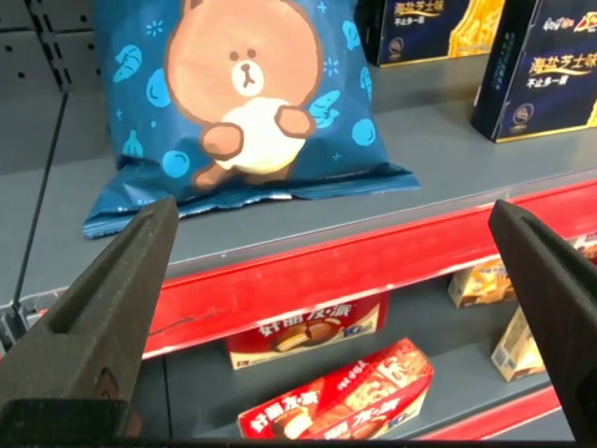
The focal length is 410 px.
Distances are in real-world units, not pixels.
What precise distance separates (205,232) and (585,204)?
0.896 ft

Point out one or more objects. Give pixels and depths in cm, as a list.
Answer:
- bear-printed blue bag [243,101]: 23.0 cm

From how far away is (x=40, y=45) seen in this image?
38.7 centimetres

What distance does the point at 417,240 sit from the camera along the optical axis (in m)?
0.262

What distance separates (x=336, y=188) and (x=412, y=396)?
0.376m

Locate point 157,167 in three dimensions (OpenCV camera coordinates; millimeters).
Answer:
(-78, -31, 228)

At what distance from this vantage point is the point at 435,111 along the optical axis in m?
0.378

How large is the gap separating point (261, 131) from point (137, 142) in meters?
0.070

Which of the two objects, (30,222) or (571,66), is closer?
(30,222)

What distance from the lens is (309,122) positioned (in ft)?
0.801

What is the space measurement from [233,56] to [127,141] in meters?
0.077

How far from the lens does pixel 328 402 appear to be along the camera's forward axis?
0.482m

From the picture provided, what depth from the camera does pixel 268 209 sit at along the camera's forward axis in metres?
0.265

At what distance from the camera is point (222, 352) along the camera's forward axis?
0.660m

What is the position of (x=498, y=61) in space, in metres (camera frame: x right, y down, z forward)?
(0.155, -0.126, 0.310)

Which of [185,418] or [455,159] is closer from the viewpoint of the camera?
[455,159]

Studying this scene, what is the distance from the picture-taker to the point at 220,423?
1.909 ft

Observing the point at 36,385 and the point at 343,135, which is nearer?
the point at 36,385
